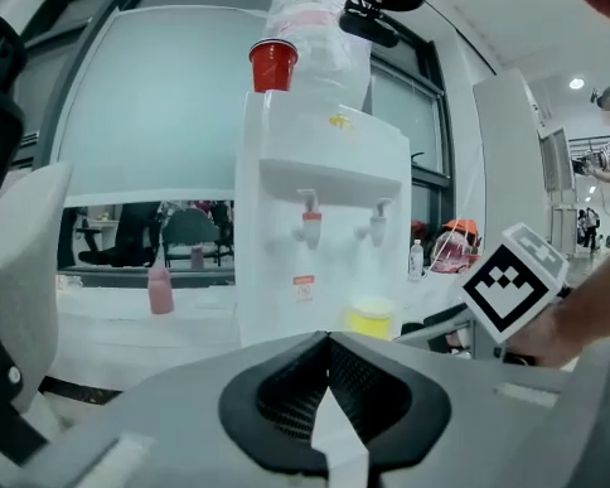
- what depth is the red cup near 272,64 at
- 19.4 centimetres.
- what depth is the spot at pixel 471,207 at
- 105.6 centimetres.
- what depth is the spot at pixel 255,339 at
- 23.5 centimetres.
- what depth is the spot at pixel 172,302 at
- 53.7 centimetres.
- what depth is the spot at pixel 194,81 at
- 68.4 centimetres.
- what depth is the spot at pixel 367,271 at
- 31.8 centimetres.
